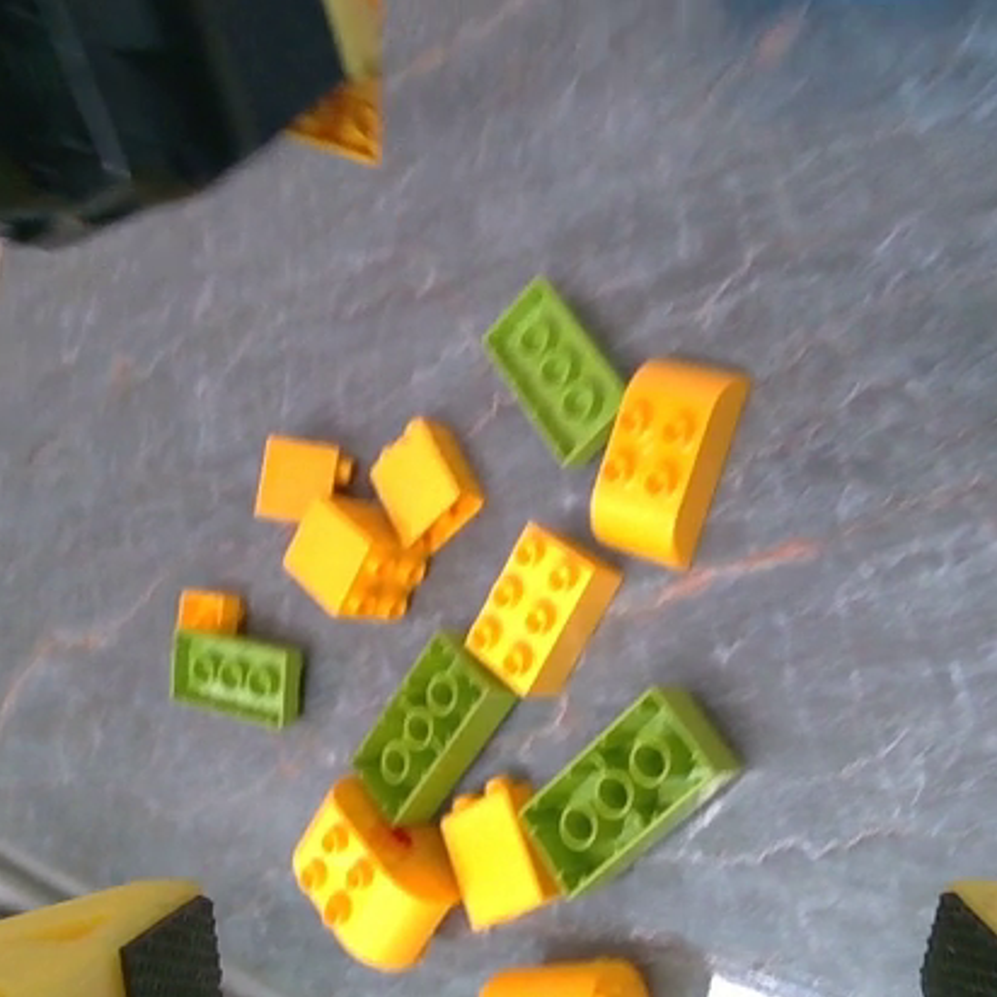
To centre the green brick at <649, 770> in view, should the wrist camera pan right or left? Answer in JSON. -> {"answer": "right"}
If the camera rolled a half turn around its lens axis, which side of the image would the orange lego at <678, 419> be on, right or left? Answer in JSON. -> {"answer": "left"}
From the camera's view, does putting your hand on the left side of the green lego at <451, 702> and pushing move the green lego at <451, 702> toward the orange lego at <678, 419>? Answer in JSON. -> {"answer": "yes"}
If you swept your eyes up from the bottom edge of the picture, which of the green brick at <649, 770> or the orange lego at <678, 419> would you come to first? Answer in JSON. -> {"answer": "the green brick"}
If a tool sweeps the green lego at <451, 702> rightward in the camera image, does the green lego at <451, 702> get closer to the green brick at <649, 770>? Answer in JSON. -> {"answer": "yes"}
